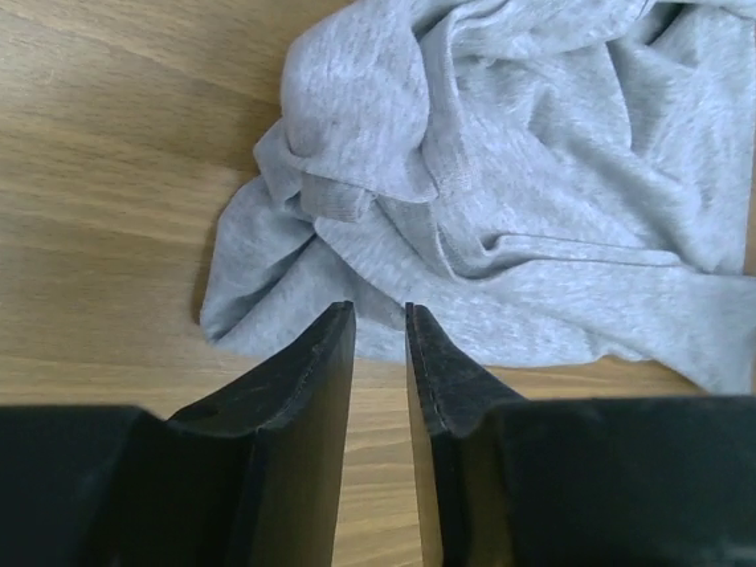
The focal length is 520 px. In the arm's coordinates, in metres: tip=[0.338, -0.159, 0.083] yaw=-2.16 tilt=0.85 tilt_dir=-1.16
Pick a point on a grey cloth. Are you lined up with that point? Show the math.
Grey cloth: at (509, 149)
Spot straight below the gripper: (305, 274)
Error right in the image ≈ 0.088 m
Error up in the image ≈ 0.046 m
Image right, in the arm's axes = (cos(yaw), sin(yaw)) = (cos(-2.16), sin(-2.16)) = (-0.556, -0.831)
Image up, in the arm's axes = (-sin(yaw), cos(yaw)) = (0.831, -0.556)
Move = error right × image right + error up × image up = 0.088 × (-0.556, -0.831) + 0.046 × (0.831, -0.556) = (-0.011, -0.099) m
Goal = tip + move = (0.338, -0.159) + (-0.011, -0.099) = (0.327, -0.258) m
Length of the move = √((-0.011)² + (-0.099)²) = 0.100 m
Lined up (within 0.02 m)? 0.100 ≥ 0.02, so no
